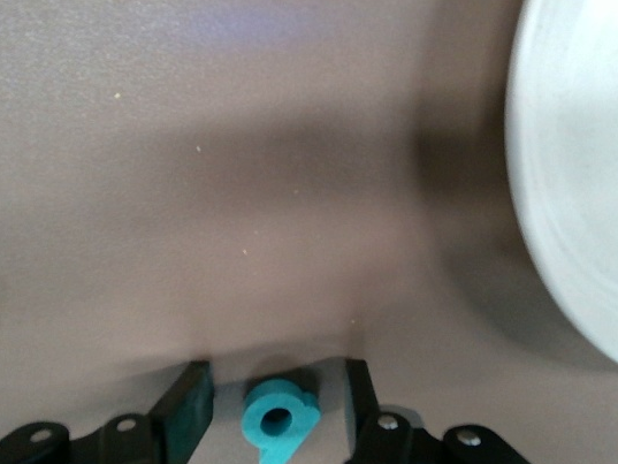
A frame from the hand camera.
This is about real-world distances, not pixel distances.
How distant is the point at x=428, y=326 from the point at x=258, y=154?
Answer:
The distance is about 84 mm.
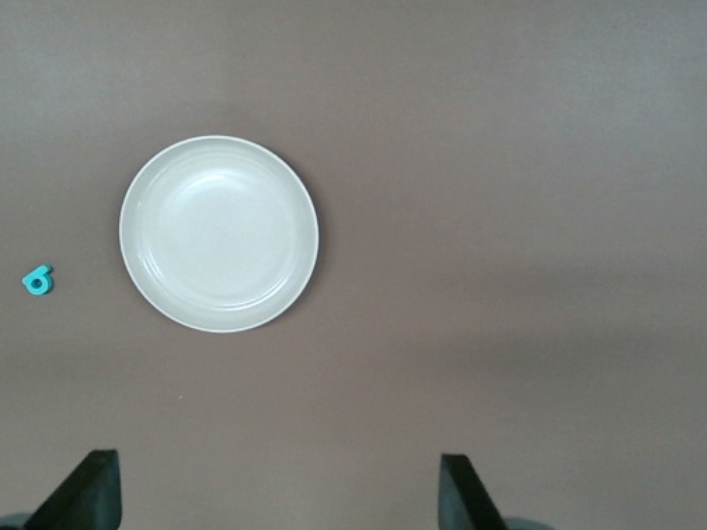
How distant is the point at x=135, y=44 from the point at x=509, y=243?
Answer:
The distance is about 424 mm.
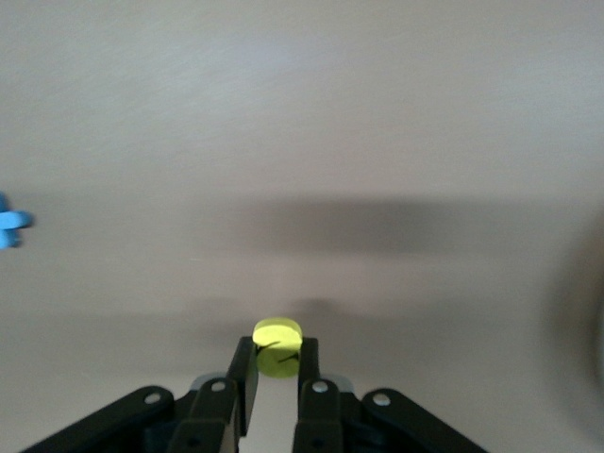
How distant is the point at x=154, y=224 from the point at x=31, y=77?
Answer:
The distance is about 92 mm.
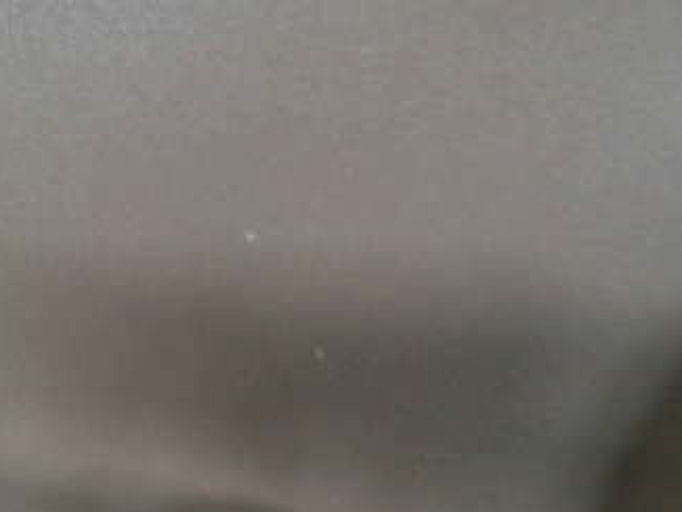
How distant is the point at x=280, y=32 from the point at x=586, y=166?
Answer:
The distance is about 63 mm.
